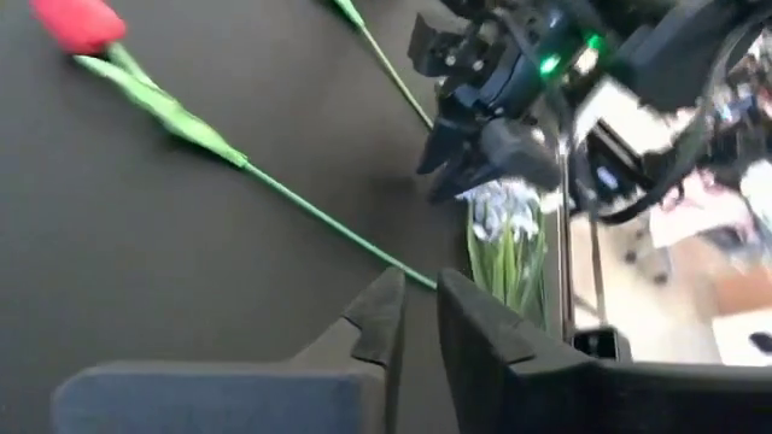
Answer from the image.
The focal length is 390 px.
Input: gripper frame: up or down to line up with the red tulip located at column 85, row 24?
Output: up
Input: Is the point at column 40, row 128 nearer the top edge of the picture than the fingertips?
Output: yes
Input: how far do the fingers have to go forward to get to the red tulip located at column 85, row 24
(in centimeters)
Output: 14.7 centimeters
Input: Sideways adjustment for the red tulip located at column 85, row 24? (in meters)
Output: 0.183 meters to the left
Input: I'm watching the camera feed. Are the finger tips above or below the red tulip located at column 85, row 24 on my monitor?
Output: below
